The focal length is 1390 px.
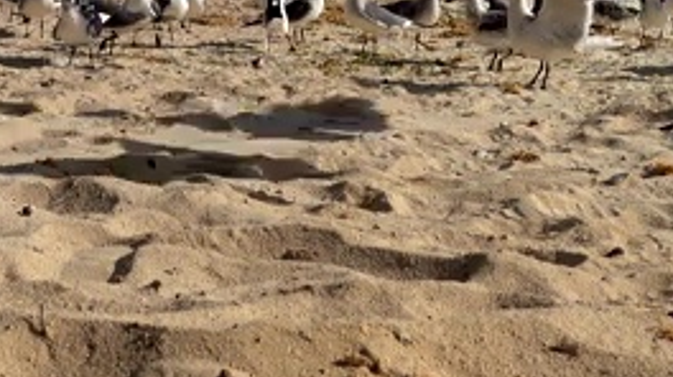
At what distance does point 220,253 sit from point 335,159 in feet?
6.70

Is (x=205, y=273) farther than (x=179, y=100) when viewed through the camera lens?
No

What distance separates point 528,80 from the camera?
10225mm

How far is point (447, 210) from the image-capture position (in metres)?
5.25

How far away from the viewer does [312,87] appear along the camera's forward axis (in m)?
9.36

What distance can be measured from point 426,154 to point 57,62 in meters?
4.46

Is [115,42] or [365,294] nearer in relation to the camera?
[365,294]

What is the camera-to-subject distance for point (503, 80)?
10.2m

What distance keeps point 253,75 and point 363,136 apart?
2.98m

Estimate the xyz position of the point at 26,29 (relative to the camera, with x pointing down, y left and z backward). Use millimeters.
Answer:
(-1475, 2869, -12690)

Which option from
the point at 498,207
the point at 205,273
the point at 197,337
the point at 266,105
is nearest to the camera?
the point at 197,337

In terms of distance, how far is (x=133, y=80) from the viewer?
9.28 meters

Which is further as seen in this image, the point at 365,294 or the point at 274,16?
the point at 274,16

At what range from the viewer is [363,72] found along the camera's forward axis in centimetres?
1050

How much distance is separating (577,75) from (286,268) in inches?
272

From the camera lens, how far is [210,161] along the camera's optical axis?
6220 millimetres

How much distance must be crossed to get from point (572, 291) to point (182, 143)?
304 centimetres

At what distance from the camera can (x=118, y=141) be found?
6.66 meters

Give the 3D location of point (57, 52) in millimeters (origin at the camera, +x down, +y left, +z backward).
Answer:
(-1082, 2218, -10914)

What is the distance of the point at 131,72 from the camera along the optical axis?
974cm

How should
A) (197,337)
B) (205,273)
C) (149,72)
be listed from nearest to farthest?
(197,337) < (205,273) < (149,72)

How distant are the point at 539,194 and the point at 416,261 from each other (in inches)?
50.3

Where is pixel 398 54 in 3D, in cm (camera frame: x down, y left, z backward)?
(-115, -53, -1201)
